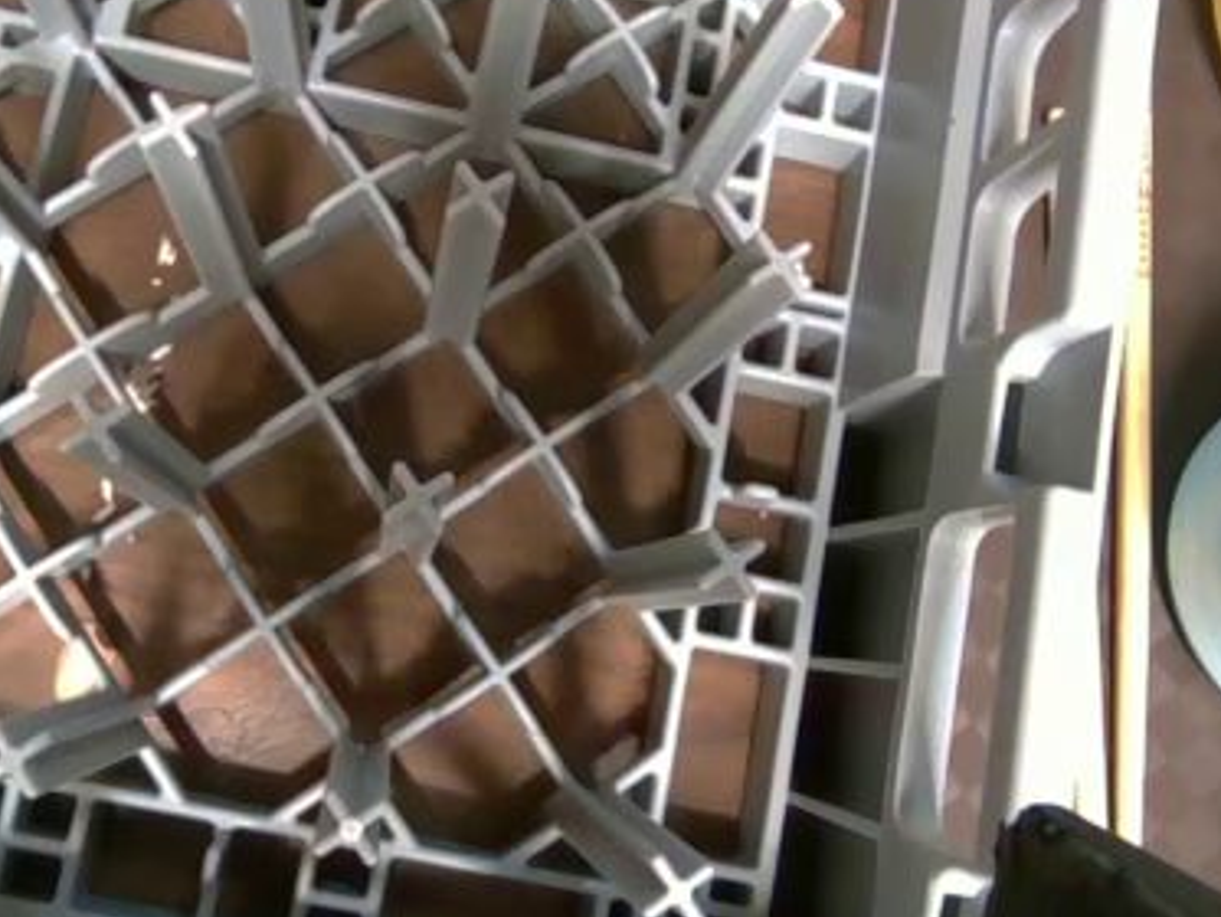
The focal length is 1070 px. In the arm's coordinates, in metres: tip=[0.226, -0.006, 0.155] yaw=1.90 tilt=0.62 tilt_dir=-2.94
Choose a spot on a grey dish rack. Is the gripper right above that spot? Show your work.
Grey dish rack: pixel (397, 522)
Spot straight below the gripper: (400, 737)
Error right in the picture ≈ -0.002 m
Error up in the picture ≈ 0.047 m
Picture right, in the arm's axes = (cos(yaw), sin(yaw)) = (cos(1.90), sin(1.90)) = (-0.323, 0.946)
Picture up, in the arm's axes = (-sin(yaw), cos(yaw)) = (-0.946, -0.323)
Move = error right · picture right + error up · picture up = -0.002 · (-0.323, 0.946) + 0.047 · (-0.946, -0.323) = (-0.044, -0.017) m
Target = tip + move = (0.226, -0.006) + (-0.044, -0.017) = (0.182, -0.023) m
Length of the move = √((-0.044)² + (-0.017)²) = 0.047 m
Lined up (within 0.02 m)? 0.047 ≥ 0.02, so no
